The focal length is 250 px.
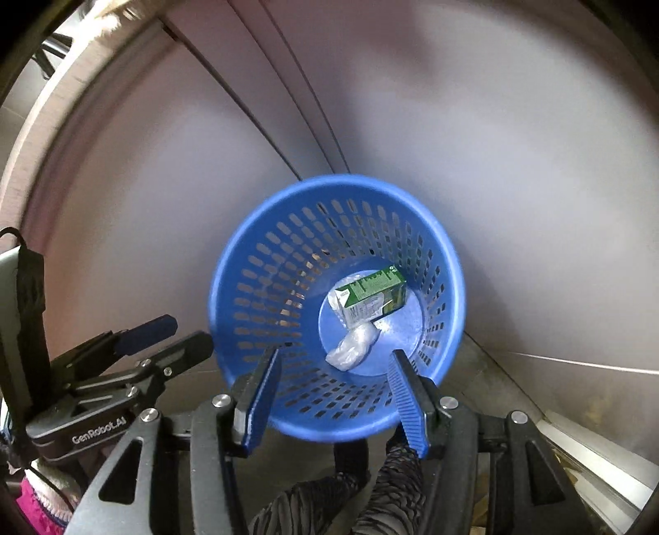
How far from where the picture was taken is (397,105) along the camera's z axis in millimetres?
138

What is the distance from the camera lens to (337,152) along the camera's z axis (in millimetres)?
309

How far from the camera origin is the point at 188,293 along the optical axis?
1.122 feet

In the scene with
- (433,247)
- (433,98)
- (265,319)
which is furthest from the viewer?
(265,319)

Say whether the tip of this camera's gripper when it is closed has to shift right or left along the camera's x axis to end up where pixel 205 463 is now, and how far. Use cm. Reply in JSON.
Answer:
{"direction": "left", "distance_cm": 3.3}

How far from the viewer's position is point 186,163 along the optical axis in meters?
0.213

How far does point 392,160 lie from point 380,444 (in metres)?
0.750

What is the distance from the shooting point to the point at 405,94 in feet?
0.399

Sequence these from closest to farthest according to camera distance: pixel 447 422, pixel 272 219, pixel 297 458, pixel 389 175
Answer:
pixel 447 422 < pixel 389 175 < pixel 272 219 < pixel 297 458

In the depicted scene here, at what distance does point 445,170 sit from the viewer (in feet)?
0.544

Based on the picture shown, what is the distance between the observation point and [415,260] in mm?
288

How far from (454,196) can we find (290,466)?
0.941m

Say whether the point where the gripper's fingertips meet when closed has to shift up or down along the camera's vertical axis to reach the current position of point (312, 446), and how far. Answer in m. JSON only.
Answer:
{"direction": "down", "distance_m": 0.506}

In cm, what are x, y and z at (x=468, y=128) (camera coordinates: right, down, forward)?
(7.8, -9.0, 10.9)

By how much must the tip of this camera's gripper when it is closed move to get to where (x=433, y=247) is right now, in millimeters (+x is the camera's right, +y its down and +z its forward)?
(90, -71, 82)

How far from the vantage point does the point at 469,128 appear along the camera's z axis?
0.108m

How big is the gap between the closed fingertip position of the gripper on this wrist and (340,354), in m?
0.274

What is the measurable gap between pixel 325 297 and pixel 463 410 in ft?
1.192

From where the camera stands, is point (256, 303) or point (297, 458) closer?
point (256, 303)

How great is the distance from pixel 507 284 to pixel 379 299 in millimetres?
195

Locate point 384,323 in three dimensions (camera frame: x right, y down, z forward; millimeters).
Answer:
(86, 59, 400)

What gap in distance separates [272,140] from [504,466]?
1.148ft

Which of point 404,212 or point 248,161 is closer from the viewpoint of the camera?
point 404,212

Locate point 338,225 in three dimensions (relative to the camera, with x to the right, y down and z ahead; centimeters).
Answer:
(1.1, -8.4, 34.3)

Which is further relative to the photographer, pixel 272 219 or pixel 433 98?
pixel 272 219

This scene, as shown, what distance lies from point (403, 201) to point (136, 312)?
36.1 cm

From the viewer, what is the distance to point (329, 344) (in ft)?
1.352
